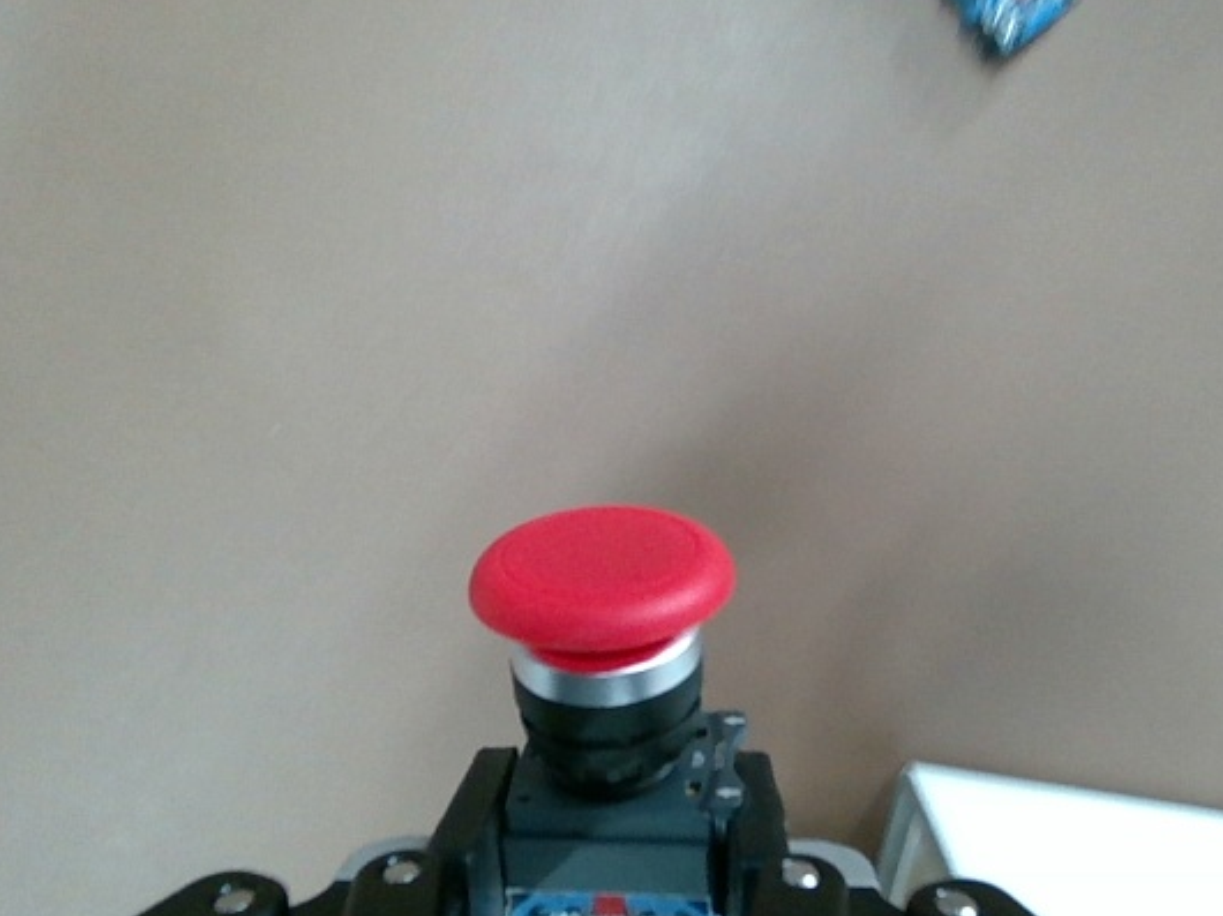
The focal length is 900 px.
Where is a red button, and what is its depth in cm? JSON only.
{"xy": [591, 587], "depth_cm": 12.5}
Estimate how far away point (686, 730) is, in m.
0.134
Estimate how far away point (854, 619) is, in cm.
41.7
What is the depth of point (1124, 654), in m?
0.424
